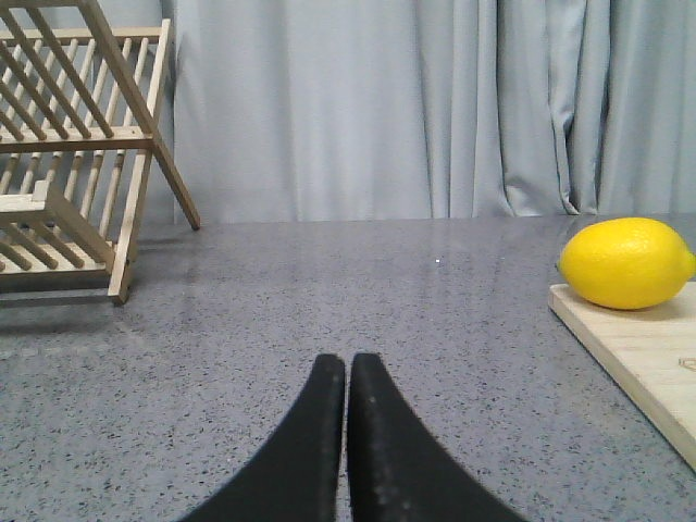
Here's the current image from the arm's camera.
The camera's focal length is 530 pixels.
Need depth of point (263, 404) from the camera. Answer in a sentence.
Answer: Point (263, 404) sits about 12.8 inches away.
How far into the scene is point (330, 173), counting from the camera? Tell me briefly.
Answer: Approximately 30.7 inches.
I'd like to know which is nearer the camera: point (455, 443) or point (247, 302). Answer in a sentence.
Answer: The closer one is point (455, 443).
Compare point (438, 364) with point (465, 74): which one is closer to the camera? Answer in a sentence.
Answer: Point (438, 364) is the nearer one.
